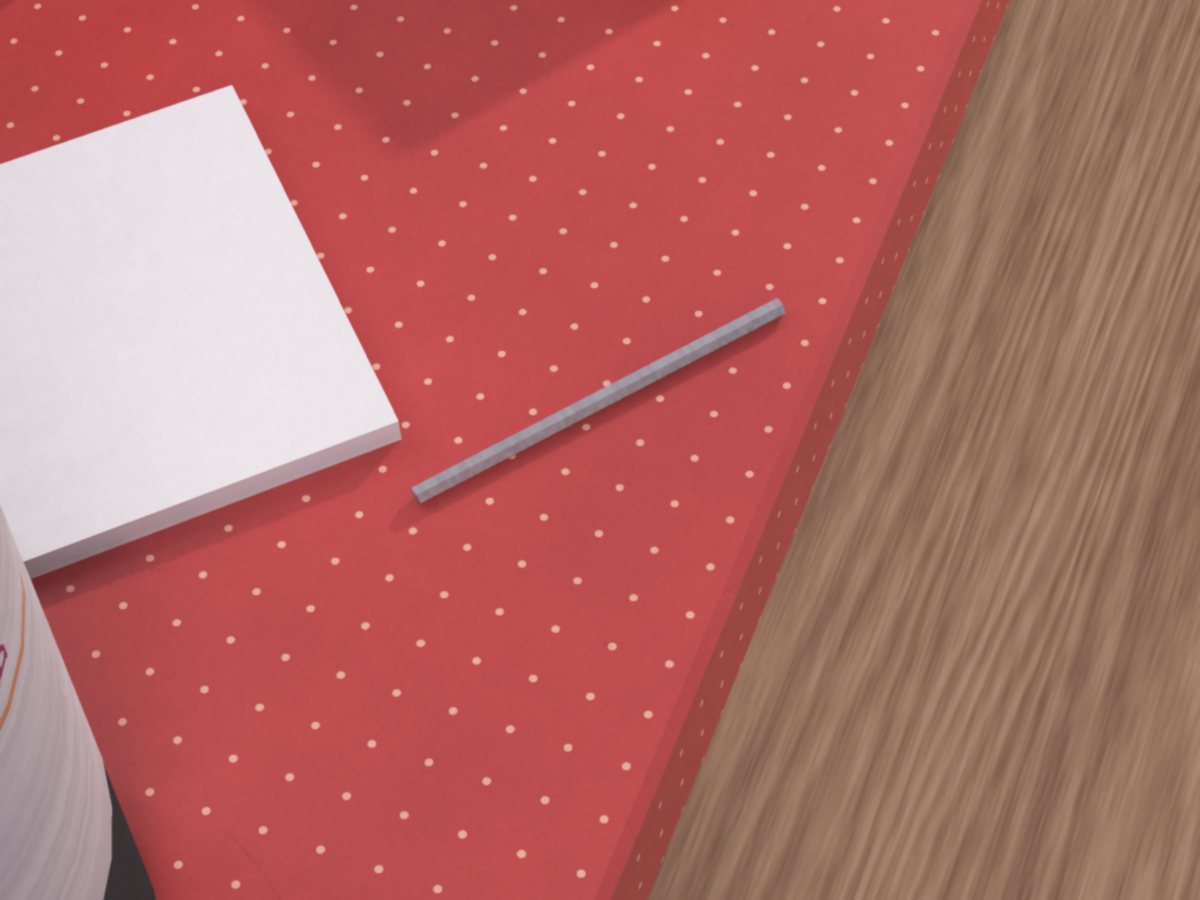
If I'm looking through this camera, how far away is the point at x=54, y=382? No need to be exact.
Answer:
440 mm
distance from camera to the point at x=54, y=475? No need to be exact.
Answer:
429 mm
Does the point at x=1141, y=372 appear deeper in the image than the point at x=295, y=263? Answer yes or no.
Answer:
yes
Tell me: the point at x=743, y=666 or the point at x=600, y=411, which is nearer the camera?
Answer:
the point at x=600, y=411
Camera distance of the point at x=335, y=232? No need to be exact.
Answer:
463 mm
